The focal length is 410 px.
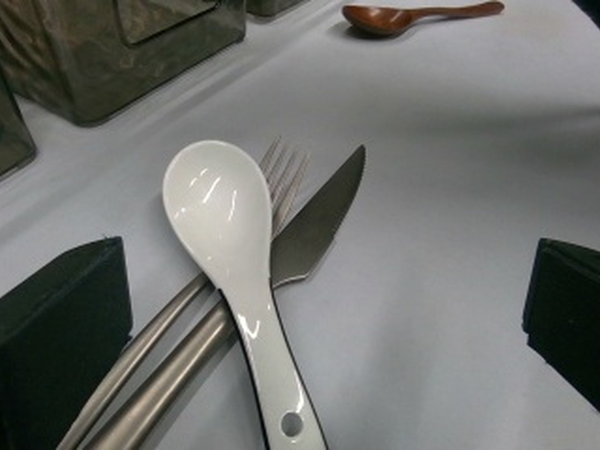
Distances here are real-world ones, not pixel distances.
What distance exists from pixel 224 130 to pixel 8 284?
4.93 inches

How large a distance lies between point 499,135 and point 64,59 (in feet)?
0.790

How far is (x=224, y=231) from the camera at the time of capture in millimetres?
156

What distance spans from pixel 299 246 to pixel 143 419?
85 millimetres

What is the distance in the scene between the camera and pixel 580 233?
0.199 meters

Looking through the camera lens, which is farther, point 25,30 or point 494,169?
point 494,169

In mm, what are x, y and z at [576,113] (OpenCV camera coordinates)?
(187, -76, 278)

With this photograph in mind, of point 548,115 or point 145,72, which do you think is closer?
point 145,72

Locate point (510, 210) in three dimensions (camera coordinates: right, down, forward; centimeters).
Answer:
(10.5, -0.7, 20.4)

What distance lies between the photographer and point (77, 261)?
7.3cm

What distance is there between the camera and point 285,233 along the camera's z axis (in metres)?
0.175

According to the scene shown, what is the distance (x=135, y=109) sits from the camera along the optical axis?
22.6cm

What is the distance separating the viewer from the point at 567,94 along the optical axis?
0.294 m

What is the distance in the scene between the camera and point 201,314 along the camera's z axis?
14.7cm

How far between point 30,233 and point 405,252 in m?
0.158

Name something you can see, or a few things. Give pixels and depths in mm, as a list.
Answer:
- table knife (319,220): 183 mm
- metal fork (284,173): 203 mm
- white spoon (222,216): 160 mm

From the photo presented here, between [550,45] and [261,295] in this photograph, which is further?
[550,45]

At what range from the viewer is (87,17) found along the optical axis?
181mm
